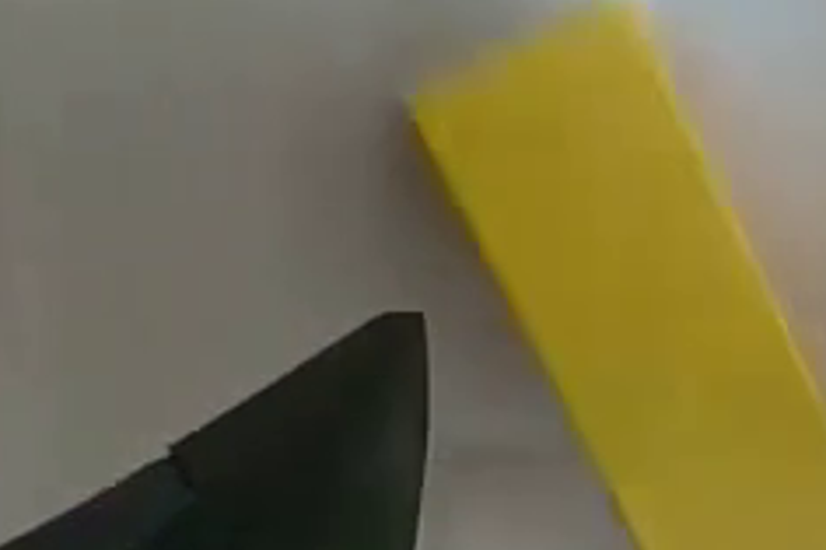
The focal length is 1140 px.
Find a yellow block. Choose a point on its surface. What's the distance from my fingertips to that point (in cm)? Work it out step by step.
Where the fingertips would meet: at (688, 365), depth ≈ 10.9 cm
Yellow block: at (558, 134), depth ≈ 11.2 cm
Ahead = object depth − fingertip depth = 11.2 − 10.9 = 0.3 cm
Right of the fingertips ≈ -1.2 cm
Down from the fingertips ≈ -2.2 cm
Straight-line distance = √(ahead² + right² + down²) = √(0.3² + (-1.2)² + (-2.2)²) = 2.5 cm
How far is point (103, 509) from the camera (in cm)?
6.7
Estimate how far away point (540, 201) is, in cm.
11.2
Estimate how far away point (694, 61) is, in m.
0.132
